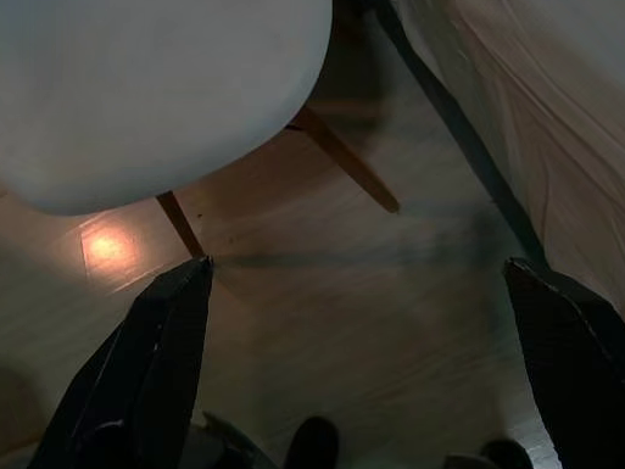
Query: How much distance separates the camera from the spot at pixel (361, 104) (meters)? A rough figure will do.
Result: 0.89
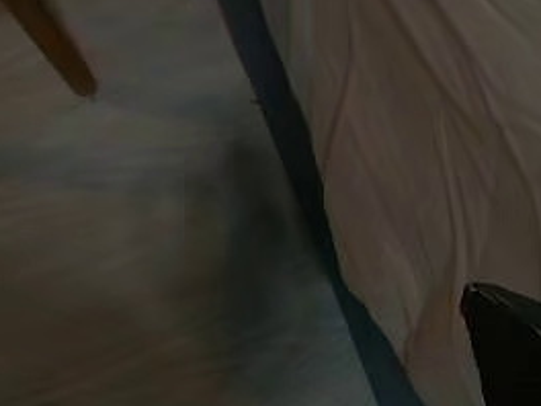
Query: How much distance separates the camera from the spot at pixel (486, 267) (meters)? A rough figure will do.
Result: 0.33
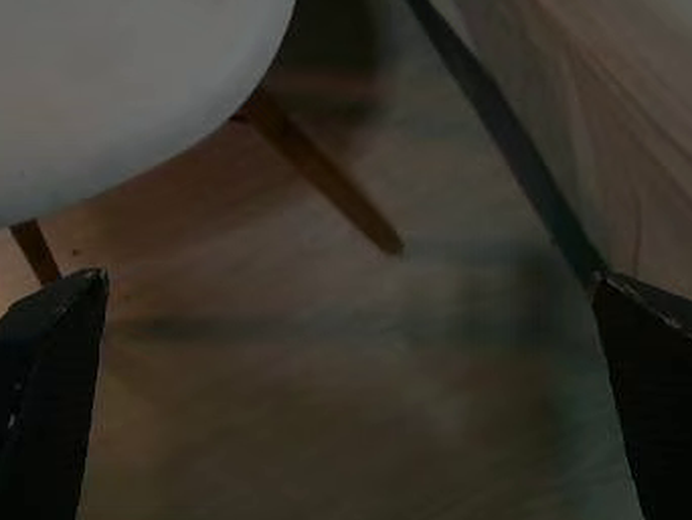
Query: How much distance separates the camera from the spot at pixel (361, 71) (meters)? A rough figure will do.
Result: 0.91
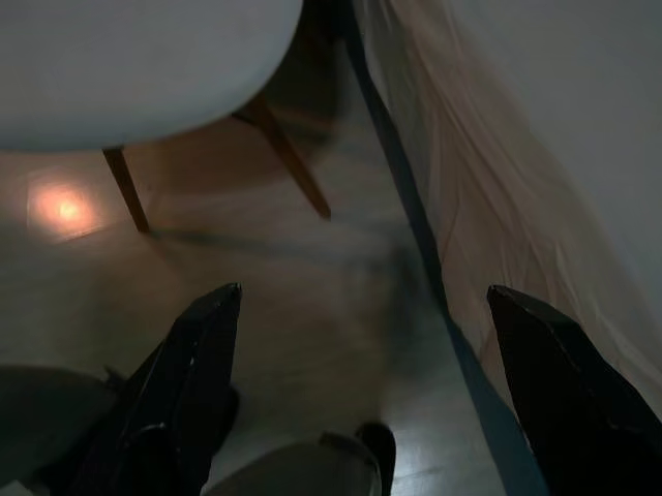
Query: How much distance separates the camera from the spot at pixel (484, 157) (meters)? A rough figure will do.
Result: 0.32
